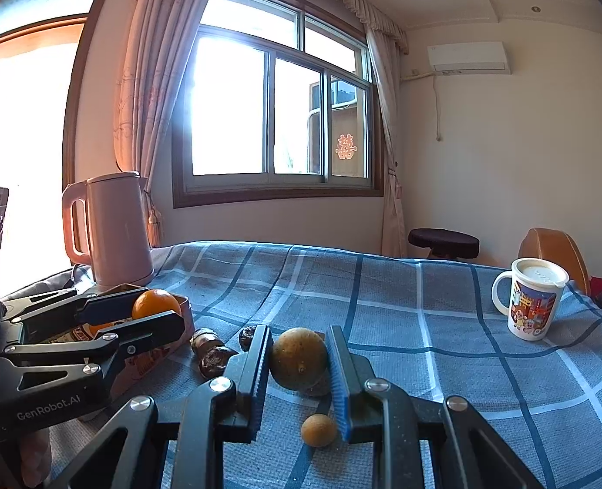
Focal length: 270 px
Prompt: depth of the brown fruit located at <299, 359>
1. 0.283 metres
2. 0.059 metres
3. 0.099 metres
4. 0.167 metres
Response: 3

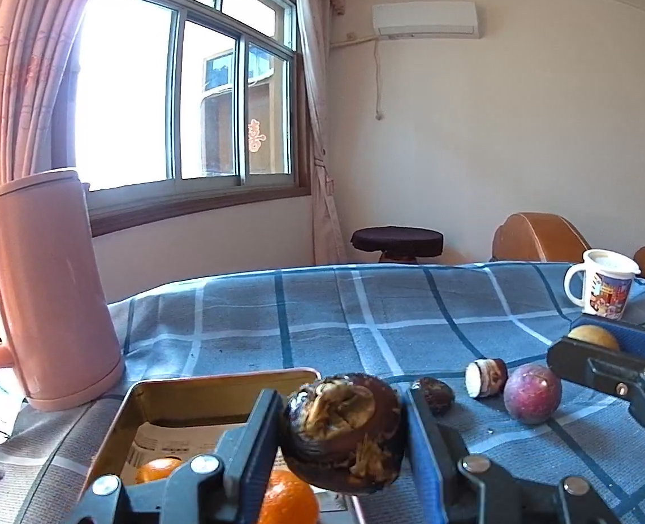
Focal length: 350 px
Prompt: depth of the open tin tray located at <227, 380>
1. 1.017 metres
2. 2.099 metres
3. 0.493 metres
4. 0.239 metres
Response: 4

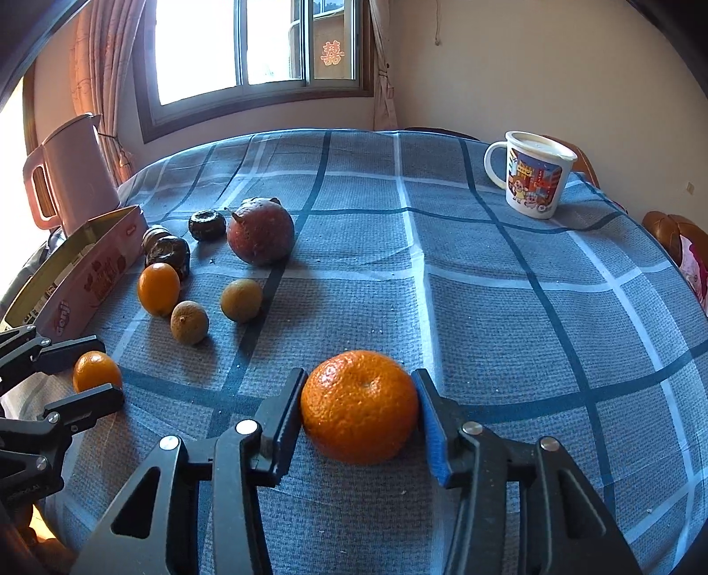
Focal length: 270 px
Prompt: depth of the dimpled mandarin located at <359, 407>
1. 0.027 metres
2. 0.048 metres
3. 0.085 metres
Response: 3

